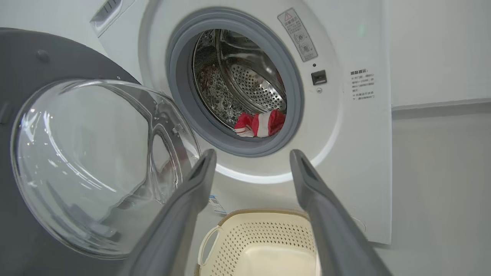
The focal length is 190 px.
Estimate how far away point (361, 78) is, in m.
0.258
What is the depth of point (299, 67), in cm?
30.3
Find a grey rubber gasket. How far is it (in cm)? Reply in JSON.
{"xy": [213, 17], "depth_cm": 31.1}
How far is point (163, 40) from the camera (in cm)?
38.5
